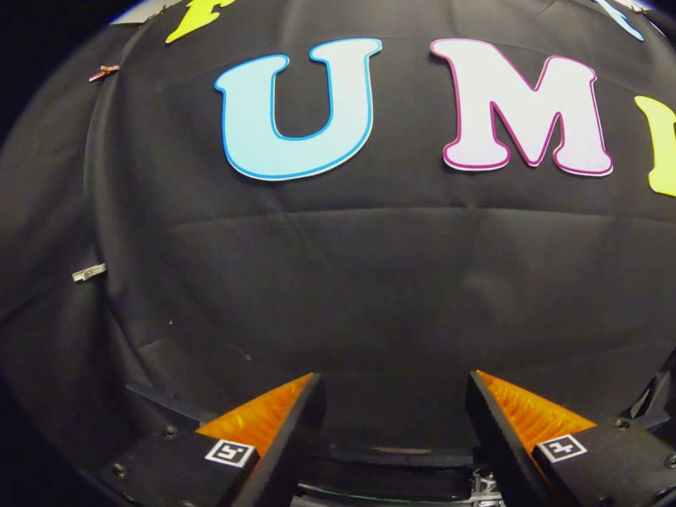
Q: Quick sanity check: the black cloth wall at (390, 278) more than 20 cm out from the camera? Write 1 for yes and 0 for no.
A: 1
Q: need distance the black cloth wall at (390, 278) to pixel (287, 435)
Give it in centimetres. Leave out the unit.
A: 41.1
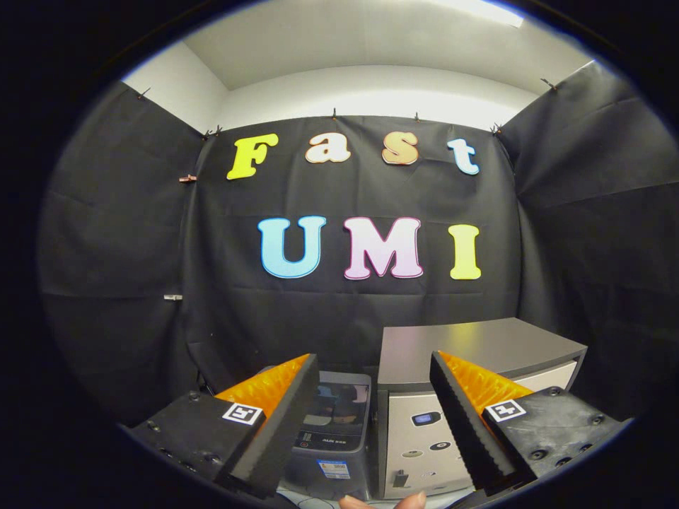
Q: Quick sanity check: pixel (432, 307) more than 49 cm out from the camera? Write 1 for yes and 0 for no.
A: 1
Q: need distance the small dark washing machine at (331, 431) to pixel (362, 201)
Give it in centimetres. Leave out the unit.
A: 100.8
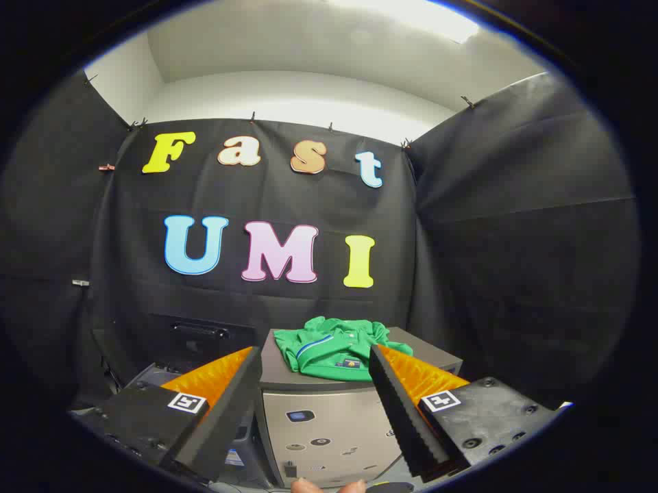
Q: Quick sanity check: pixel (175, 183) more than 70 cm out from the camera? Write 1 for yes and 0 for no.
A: 1
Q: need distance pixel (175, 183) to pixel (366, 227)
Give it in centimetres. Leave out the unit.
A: 103.0
